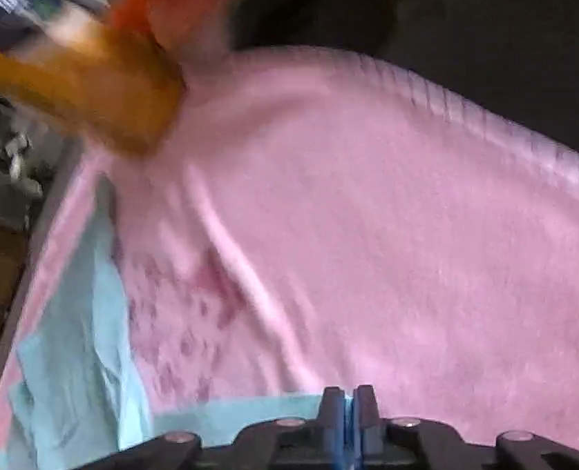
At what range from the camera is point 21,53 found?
0.970 ft

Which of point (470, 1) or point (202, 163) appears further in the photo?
point (202, 163)

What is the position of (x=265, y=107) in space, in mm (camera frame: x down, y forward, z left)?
(-69, 274, 14)

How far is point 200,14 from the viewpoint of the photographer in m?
0.289

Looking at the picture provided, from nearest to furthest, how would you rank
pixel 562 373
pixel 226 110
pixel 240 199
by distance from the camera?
pixel 562 373
pixel 240 199
pixel 226 110

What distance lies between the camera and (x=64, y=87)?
1.057ft

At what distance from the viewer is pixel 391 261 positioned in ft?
0.597

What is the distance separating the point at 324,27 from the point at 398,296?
166mm

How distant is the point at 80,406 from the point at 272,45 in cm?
28.8

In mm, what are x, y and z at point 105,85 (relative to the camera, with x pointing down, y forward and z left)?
(-106, 337, 131)

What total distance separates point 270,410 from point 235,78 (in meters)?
0.197

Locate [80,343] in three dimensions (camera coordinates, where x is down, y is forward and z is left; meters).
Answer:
(0.082, 0.379, 0.168)

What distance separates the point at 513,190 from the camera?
0.154 metres

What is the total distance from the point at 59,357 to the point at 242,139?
0.885 feet

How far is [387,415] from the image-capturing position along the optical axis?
0.163 metres

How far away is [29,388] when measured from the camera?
44.8 centimetres

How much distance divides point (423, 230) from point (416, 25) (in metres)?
0.102

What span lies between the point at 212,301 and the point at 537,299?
0.166 metres

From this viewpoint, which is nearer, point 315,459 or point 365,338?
point 315,459

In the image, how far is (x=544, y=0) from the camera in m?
0.167

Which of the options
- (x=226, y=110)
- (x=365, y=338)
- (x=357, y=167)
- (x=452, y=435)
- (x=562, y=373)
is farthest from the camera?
(x=226, y=110)

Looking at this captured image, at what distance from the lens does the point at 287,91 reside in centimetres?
26.3
